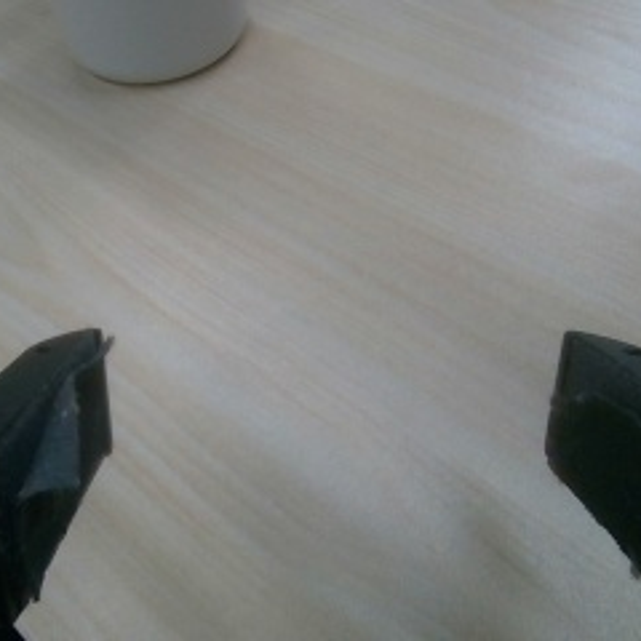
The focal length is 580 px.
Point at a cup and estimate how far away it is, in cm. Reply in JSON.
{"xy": [142, 41], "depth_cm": 20.3}
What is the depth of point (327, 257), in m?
0.162
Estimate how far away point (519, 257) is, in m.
0.157
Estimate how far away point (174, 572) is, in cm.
12.2
